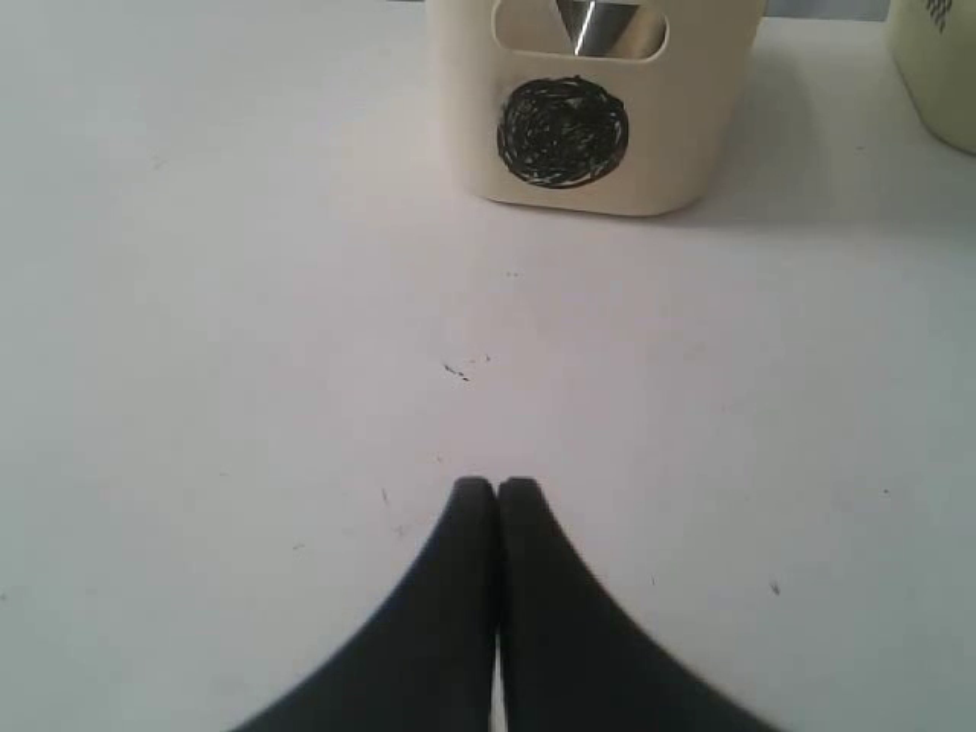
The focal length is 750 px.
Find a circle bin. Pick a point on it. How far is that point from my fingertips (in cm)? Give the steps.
Where the fingertips would meet: pixel (495, 532), depth ~ 12.0 cm
Circle bin: pixel (595, 145), depth ~ 38.4 cm
Forward = object depth - fingertip depth = 38.4 - 12.0 = 26.4 cm
Right of the fingertips ~ 5.5 cm
Down from the fingertips ~ -12.7 cm
Total distance = sqrt(forward**2 + right**2 + down**2) = sqrt(26.4**2 + 5.5**2 + (-12.7)**2) = 29.8 cm
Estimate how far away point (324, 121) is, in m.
0.510
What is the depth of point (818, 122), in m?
0.518
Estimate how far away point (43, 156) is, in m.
0.468
